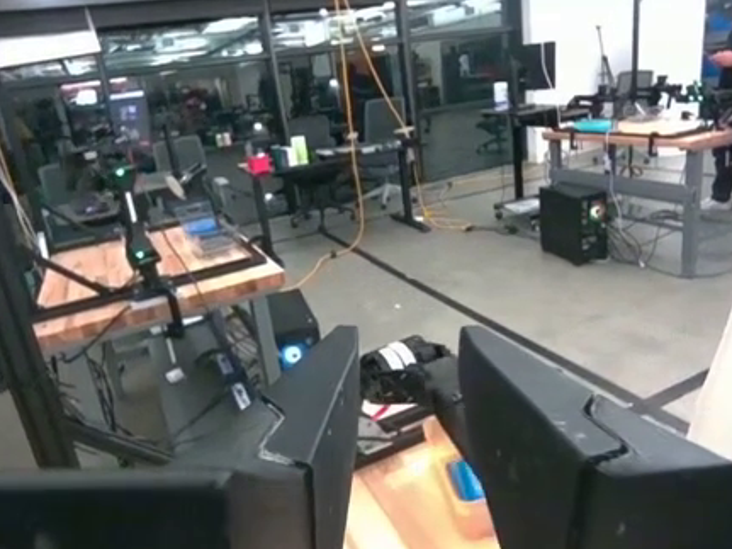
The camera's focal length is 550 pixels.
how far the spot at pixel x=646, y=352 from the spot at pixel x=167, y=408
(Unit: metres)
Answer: 2.14 m
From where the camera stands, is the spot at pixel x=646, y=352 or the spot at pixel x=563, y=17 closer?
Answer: the spot at pixel x=646, y=352
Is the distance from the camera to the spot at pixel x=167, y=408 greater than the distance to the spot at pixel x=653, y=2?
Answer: no
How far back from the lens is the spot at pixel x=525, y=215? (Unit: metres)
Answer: 4.37 m
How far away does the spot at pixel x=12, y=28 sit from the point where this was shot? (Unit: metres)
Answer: 4.07 m
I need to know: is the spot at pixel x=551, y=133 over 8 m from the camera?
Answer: no
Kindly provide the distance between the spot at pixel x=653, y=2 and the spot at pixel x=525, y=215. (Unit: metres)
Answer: 1.73 m
